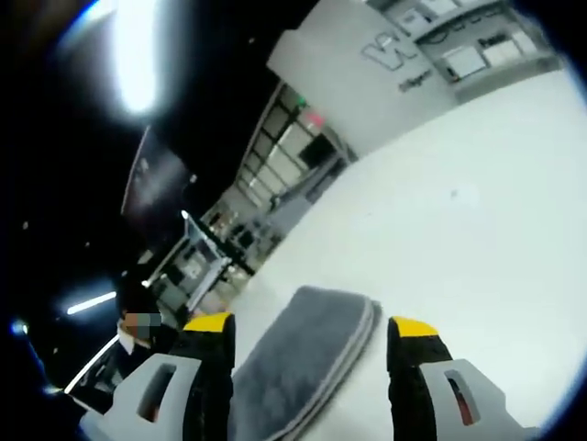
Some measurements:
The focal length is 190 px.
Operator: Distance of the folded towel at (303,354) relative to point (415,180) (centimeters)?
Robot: approximately 39.8 centimeters
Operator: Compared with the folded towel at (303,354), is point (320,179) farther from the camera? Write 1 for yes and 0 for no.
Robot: 1
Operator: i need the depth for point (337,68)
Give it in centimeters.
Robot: approximately 181.0 centimeters
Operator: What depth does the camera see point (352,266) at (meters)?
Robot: approximately 0.322 meters
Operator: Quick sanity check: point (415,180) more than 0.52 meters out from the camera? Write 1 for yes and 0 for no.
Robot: 0
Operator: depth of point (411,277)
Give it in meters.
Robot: approximately 0.206 meters
